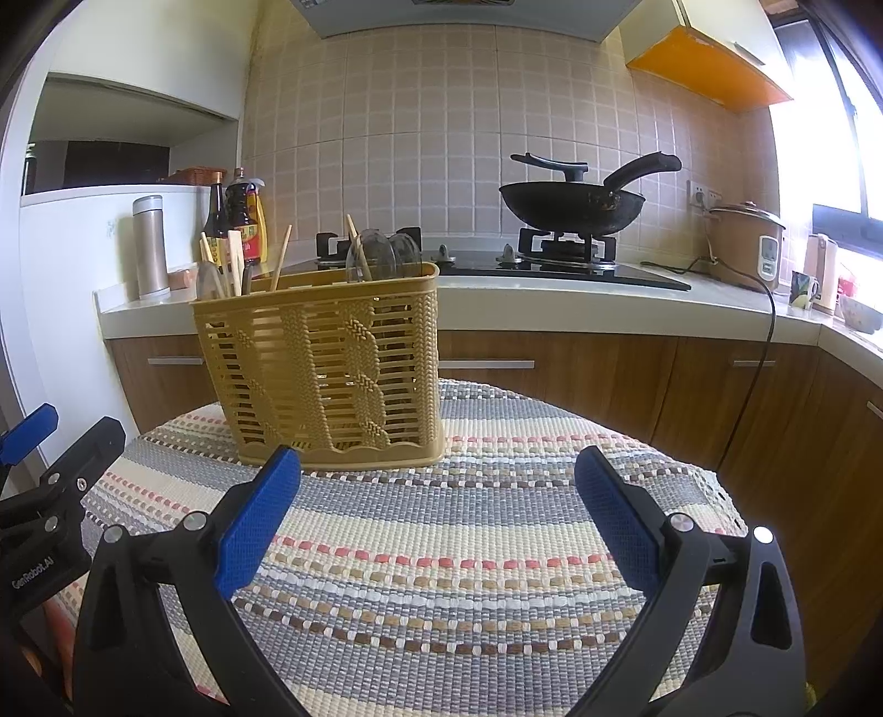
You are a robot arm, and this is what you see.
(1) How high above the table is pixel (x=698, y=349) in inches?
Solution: Approx. 0.6 inches.
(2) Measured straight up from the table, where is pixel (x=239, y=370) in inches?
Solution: Approx. 3.6 inches.
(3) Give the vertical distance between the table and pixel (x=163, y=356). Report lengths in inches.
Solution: Approx. 1.1 inches.
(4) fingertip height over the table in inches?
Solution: Approx. 3.8 inches.
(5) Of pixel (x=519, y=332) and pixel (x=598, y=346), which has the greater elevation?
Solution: Pixel (x=519, y=332).
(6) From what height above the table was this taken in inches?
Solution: Approx. 7.2 inches.
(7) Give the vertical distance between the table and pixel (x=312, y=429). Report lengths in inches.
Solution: Approx. 1.6 inches.
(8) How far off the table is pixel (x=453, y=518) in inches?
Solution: Approx. 0.0 inches.
